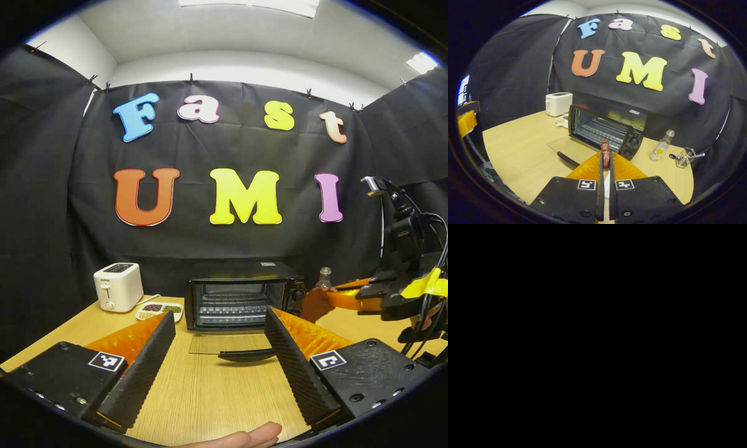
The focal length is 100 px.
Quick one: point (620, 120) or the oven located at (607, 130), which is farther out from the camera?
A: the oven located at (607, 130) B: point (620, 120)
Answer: A
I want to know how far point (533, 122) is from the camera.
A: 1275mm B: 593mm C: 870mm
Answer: B
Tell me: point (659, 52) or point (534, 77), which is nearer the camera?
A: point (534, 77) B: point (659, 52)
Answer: B
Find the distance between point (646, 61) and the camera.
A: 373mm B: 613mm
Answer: B
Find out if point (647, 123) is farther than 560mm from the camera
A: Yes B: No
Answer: A
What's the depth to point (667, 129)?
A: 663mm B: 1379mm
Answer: A
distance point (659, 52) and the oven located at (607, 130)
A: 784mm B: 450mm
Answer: A
